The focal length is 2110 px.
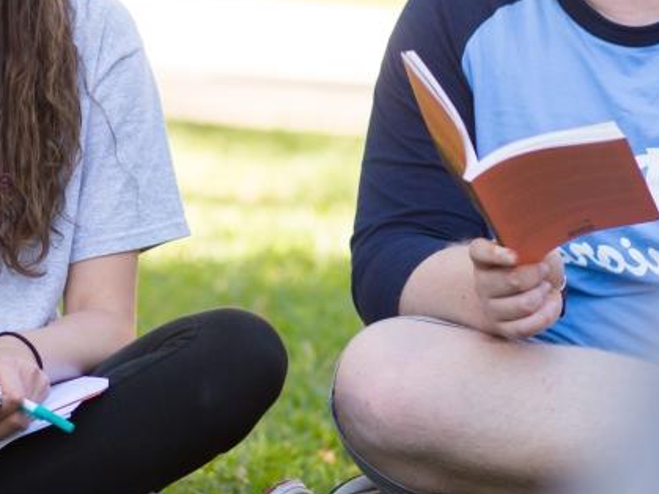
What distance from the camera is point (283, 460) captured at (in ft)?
13.8

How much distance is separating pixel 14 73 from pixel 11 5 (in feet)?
0.48

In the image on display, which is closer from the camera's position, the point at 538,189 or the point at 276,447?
the point at 538,189

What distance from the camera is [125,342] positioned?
355cm

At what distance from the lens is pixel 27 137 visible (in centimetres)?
352

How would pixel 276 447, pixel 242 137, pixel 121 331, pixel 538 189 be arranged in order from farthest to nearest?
pixel 242 137 → pixel 276 447 → pixel 121 331 → pixel 538 189

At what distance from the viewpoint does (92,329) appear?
3489mm

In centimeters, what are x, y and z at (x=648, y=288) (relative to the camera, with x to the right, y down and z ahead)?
(50, 6, 336)

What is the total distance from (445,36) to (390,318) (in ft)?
1.59

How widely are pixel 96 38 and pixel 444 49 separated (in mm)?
627

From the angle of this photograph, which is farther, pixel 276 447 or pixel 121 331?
pixel 276 447

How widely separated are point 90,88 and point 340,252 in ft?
9.63

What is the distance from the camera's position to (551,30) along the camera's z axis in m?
3.45

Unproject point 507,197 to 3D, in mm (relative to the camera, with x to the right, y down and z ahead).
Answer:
(236, -66, 2843)

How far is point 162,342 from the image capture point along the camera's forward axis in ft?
11.0

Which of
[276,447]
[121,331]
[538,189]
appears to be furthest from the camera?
[276,447]

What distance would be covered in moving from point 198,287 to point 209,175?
187 centimetres

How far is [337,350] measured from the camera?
17.2 feet

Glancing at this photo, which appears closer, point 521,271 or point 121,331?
point 521,271

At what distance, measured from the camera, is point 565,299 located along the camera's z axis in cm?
344

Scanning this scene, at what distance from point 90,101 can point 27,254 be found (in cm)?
30

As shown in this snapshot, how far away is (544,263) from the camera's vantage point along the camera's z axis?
10.0ft

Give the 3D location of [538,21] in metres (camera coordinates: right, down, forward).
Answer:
(0.34, -0.37, 3.46)
